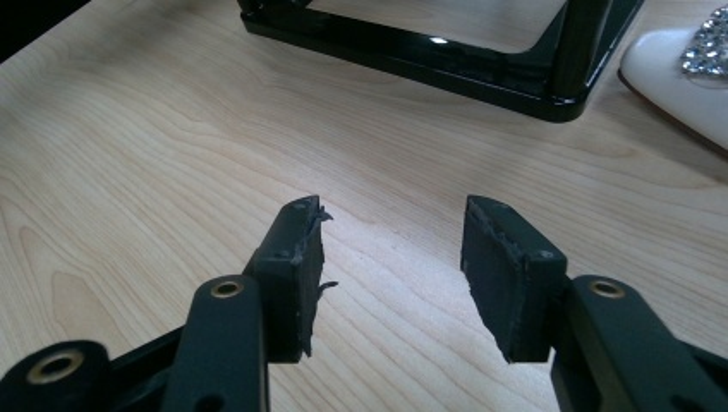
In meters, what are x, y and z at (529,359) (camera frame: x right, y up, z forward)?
(0.035, -0.032, 0.078)

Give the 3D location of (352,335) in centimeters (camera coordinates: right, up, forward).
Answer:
(-0.4, -5.6, 16.1)

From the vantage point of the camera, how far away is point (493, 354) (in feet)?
0.47

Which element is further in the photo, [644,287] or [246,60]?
[246,60]

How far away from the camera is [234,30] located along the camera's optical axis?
321mm

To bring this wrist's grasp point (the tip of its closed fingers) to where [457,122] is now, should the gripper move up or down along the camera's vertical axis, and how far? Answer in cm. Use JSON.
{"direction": "up", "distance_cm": 5.3}

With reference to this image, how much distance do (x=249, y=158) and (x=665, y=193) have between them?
21.6 cm

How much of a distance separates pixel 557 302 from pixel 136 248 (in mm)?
224

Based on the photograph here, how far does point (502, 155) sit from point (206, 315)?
16.7 cm

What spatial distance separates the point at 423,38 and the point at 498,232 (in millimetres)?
192

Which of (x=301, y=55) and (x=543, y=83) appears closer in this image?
(x=543, y=83)

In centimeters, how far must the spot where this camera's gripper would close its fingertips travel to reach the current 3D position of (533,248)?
4.6

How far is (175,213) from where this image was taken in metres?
0.22

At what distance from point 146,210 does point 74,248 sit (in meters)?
0.05

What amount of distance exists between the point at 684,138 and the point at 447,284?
0.13 metres

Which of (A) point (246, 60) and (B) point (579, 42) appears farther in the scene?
(A) point (246, 60)

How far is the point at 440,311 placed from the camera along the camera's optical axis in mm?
158

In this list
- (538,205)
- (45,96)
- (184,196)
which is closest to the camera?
(538,205)

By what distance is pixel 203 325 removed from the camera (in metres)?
0.06

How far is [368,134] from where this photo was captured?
0.22 metres

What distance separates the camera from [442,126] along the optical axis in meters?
0.21

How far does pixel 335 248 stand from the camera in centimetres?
18.6

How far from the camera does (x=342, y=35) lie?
26.0 centimetres

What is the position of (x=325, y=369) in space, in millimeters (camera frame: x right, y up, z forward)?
(-16, -69, 157)

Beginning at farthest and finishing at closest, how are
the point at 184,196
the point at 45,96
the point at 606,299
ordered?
the point at 45,96 > the point at 184,196 > the point at 606,299

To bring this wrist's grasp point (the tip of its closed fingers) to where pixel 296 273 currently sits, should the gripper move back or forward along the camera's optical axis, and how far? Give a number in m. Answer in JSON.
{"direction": "back", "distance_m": 0.041}

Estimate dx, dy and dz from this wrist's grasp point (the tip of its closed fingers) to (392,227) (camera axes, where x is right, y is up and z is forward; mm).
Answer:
(6, -4, 72)
